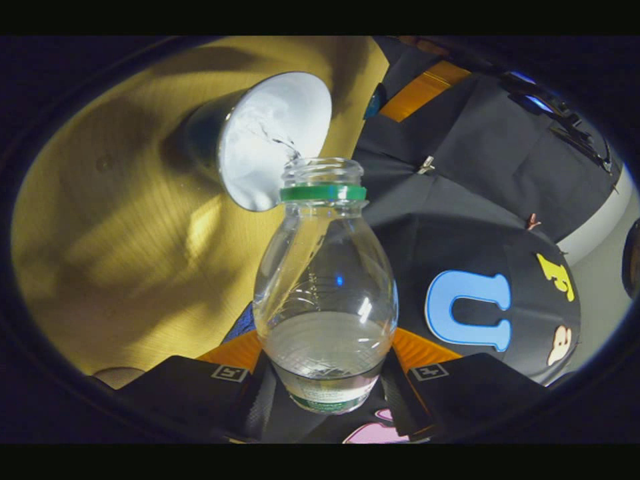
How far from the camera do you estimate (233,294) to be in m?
0.213

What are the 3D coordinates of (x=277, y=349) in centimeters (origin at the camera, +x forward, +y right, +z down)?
(8.0, -2.1, 5.8)

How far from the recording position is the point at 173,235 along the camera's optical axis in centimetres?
10.2

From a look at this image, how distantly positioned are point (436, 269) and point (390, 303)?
1.645ft

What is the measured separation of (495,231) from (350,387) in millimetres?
658

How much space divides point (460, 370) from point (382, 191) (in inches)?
24.84

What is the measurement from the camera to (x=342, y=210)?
8.1 cm

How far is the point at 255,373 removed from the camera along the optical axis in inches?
2.77

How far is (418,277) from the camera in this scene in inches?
19.82

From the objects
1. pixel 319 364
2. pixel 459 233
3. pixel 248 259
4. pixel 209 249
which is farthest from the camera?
pixel 459 233

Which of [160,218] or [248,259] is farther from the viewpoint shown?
[248,259]

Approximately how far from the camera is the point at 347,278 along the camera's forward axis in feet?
0.254

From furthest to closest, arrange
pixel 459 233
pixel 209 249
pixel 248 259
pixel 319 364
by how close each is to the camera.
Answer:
pixel 459 233 → pixel 248 259 → pixel 209 249 → pixel 319 364

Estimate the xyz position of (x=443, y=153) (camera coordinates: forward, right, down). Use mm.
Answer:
(562, 448, -381)

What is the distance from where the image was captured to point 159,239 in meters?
0.089

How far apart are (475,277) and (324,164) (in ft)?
1.913

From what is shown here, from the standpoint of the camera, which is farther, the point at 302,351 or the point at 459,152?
the point at 459,152

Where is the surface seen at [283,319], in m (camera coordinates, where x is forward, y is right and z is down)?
(0.078, -0.016, 0.037)

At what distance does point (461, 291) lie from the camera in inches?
17.29

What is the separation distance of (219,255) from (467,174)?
0.754 metres

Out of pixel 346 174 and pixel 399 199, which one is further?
pixel 399 199

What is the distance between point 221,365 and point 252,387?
2.0 cm

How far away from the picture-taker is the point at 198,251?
0.133m
